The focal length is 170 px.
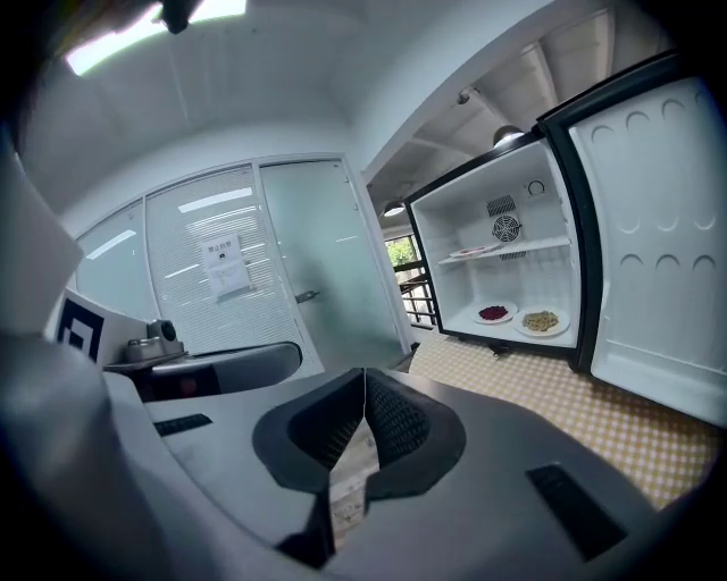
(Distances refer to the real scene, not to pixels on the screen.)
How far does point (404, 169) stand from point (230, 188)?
3658 millimetres

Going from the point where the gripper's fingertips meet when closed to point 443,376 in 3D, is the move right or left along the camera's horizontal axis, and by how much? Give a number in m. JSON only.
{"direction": "right", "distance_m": 0.218}

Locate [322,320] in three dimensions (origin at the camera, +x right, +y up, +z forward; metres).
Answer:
(-0.405, -0.329, 1.560)

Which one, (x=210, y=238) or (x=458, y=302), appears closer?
(x=458, y=302)

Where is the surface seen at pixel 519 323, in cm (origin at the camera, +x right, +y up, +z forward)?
(41.2, -10.3, 36.2)

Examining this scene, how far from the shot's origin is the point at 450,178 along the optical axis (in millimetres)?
353

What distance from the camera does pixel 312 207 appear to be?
1560 mm

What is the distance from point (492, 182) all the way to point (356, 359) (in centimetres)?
174.2

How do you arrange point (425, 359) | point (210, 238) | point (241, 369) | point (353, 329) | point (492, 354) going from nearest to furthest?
point (241, 369) < point (492, 354) < point (425, 359) < point (210, 238) < point (353, 329)

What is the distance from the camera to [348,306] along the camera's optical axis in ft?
5.51

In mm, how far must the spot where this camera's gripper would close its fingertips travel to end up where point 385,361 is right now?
1924

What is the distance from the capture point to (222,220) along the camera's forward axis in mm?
1169

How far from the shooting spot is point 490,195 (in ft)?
1.45

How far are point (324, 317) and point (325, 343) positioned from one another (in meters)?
0.25

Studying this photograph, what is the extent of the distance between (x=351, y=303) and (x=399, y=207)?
3.40 metres

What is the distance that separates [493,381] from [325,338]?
4.753 ft

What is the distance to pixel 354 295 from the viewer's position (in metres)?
1.72

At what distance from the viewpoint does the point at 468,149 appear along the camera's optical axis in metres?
2.96

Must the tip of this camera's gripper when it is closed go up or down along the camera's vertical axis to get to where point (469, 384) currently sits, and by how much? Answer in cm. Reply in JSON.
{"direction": "down", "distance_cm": 18.4}

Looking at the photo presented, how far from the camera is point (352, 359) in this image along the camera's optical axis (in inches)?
65.72

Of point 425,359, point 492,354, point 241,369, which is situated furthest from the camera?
point 425,359

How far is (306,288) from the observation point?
59.39 inches

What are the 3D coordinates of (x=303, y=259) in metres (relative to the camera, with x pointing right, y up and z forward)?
(-0.562, 0.240, 1.509)

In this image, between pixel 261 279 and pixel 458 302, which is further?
pixel 261 279

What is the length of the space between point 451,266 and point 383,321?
1.38m

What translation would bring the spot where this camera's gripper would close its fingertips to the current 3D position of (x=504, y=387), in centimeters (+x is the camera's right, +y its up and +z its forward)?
(31.4, -17.2, 17.7)

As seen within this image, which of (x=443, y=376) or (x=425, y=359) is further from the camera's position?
(x=425, y=359)
